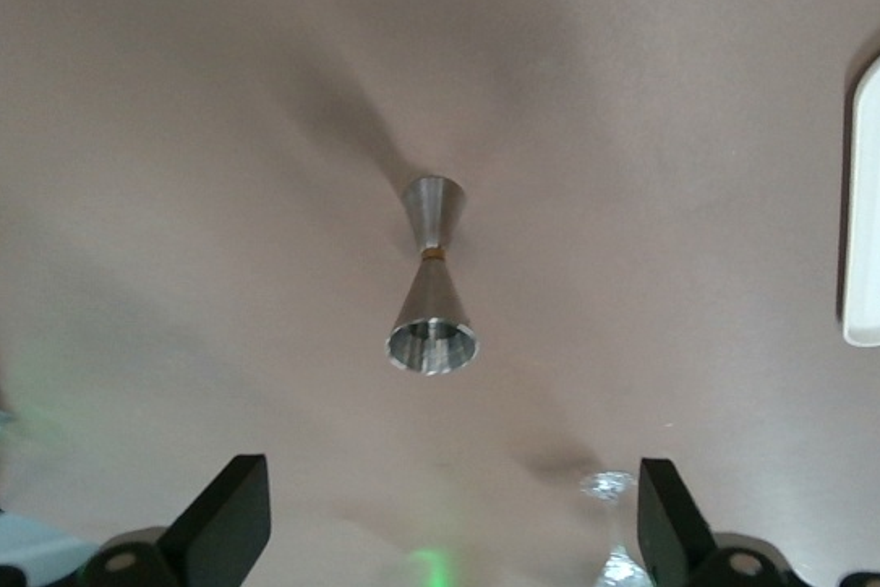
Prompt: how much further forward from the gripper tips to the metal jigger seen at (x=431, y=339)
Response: 166 millimeters

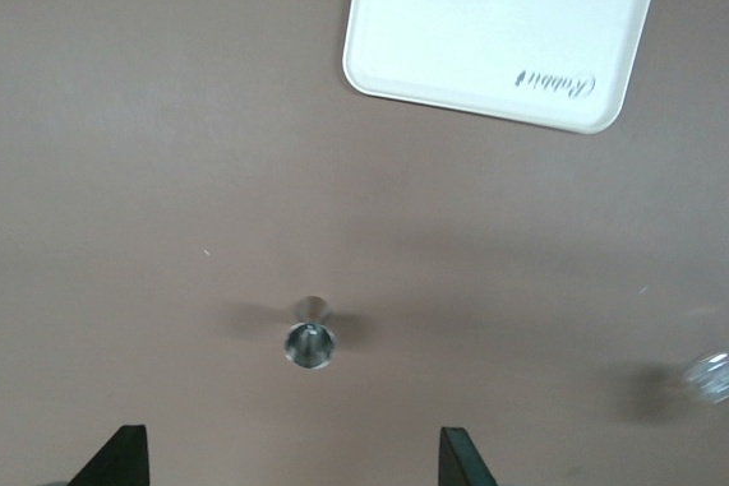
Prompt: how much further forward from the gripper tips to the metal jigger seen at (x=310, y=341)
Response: 311 millimeters

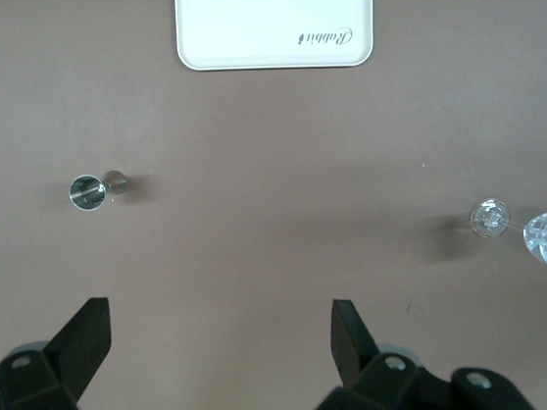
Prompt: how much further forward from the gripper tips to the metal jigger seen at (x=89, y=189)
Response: 358 millimeters

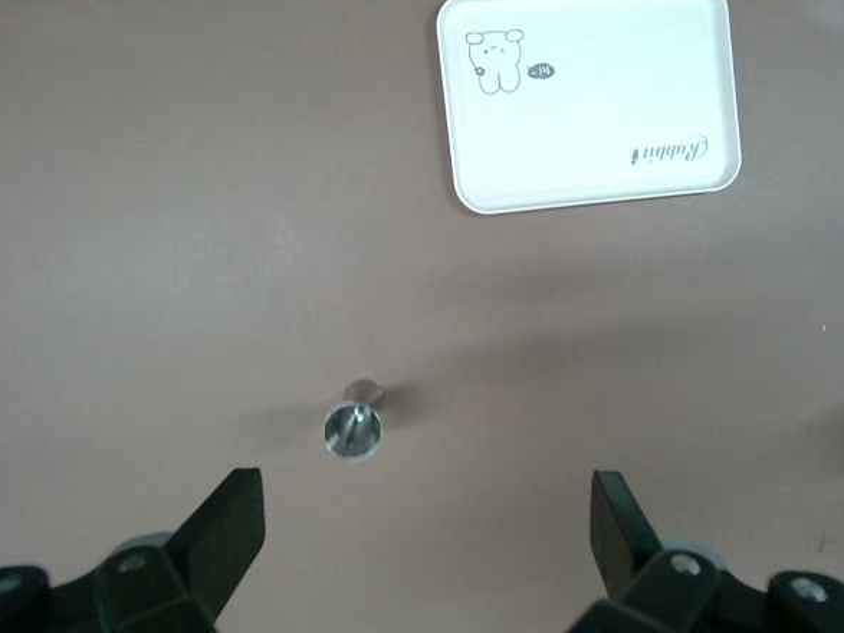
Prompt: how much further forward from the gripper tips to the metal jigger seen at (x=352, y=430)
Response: 300 millimeters

